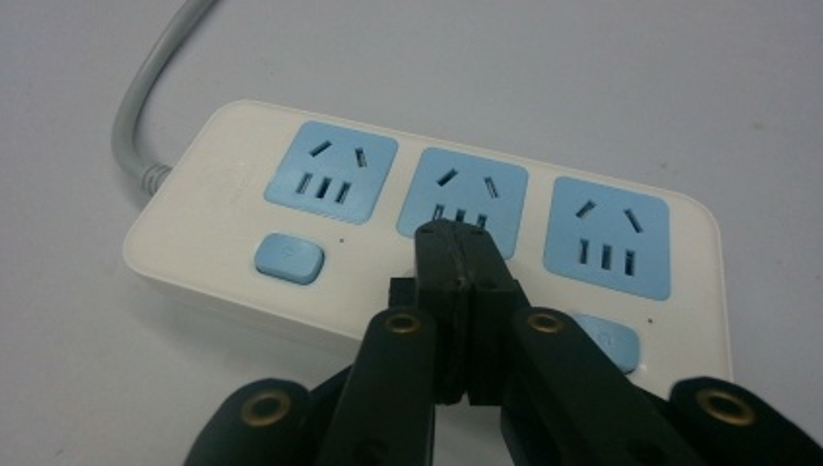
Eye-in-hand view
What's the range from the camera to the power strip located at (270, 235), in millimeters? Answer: Close to 119 mm.
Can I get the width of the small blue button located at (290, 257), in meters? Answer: That'd be about 0.011 m.
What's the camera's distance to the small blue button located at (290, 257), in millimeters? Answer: I'd say 115 mm.
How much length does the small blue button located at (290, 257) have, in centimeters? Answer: It's about 1.8 cm long.
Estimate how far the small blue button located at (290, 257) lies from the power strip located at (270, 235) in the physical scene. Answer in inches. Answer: Looks like 0.4 in.
